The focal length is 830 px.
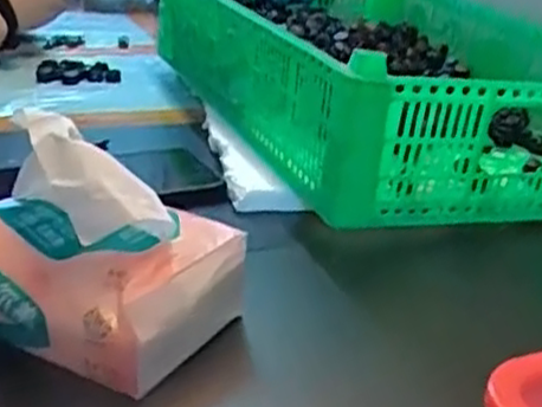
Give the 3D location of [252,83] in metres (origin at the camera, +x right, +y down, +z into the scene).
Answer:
(-0.015, -0.097, 0.673)

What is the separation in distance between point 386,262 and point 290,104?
13.9 centimetres

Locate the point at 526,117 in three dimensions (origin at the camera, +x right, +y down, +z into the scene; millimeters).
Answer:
(227, -77, 732)

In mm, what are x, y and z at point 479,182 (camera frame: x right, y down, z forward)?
(145, -14, 569)

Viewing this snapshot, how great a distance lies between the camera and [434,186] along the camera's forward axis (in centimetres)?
55.7

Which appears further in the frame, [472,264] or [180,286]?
[472,264]

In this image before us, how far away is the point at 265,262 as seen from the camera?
526 millimetres

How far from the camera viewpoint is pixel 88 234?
14.96 inches

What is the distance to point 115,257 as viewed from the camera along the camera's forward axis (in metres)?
0.391

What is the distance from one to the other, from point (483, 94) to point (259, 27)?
0.612 feet

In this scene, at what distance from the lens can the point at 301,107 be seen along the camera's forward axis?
1.943 feet

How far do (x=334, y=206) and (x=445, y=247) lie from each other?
0.285ft

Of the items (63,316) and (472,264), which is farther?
(472,264)

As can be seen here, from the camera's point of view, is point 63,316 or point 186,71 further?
point 186,71

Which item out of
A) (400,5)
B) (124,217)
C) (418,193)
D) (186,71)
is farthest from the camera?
(400,5)

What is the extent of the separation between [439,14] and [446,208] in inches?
15.17

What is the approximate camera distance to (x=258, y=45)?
0.640 metres

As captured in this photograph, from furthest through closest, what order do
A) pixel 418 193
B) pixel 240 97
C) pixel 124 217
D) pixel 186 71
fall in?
pixel 186 71 > pixel 240 97 > pixel 418 193 > pixel 124 217

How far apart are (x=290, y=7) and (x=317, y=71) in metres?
0.401

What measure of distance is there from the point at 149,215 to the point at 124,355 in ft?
0.213

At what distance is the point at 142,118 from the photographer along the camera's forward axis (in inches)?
29.85

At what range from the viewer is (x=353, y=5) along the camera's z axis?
3.203ft

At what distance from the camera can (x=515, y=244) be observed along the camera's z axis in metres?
0.555
